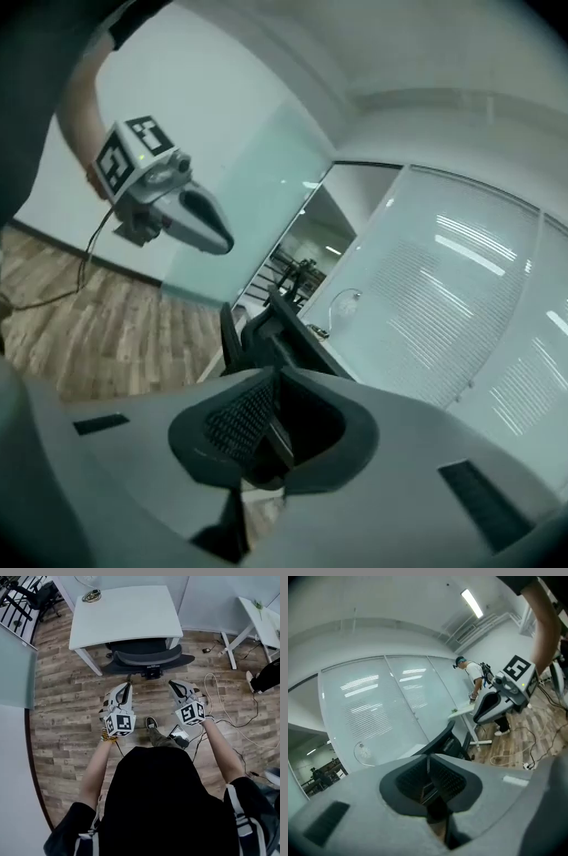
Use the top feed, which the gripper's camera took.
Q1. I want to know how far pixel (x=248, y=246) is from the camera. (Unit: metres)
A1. Depth: 1.86 metres.

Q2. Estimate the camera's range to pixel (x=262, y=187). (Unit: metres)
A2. The camera is 1.59 metres from pixel (x=262, y=187).

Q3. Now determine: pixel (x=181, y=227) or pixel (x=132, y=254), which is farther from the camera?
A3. It would be pixel (x=132, y=254).

